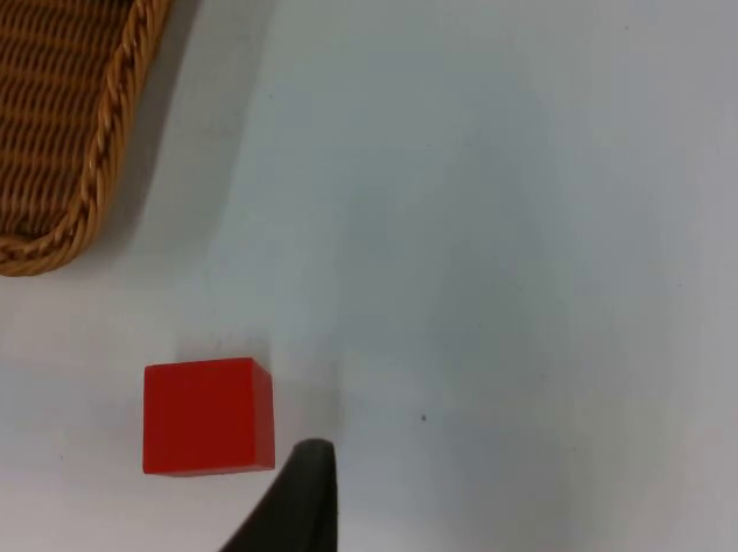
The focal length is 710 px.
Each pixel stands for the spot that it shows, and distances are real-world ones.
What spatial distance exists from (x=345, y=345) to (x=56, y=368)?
0.497 feet

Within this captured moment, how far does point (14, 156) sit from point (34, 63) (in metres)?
0.06

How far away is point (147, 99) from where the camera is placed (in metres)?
0.42

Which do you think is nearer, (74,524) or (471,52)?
(74,524)

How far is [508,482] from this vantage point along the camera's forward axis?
1.124ft

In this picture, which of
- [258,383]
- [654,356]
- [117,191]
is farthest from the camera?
[117,191]

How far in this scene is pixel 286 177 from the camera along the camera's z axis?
0.40m

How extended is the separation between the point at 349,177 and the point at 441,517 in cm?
18.8

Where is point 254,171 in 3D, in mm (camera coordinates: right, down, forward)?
(-65, -59, 405)

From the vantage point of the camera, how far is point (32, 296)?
0.39 meters

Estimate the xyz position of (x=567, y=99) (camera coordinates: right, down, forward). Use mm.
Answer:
(113, -100, 410)

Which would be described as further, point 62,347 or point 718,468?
point 62,347

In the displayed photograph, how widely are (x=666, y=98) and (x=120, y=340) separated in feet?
1.08

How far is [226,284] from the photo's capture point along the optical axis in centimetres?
38.3

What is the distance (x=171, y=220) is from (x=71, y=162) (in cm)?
6.2

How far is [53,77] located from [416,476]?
302 mm

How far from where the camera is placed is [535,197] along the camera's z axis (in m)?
0.39

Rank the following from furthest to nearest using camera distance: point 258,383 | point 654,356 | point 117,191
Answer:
point 117,191 > point 654,356 > point 258,383

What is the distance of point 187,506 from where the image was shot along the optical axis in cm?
34.7

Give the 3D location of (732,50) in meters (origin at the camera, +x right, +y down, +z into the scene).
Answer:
(0.208, -0.129, 0.415)

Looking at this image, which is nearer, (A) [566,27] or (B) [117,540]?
(B) [117,540]

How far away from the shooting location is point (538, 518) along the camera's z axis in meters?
0.34

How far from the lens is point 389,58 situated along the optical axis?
1.393 ft
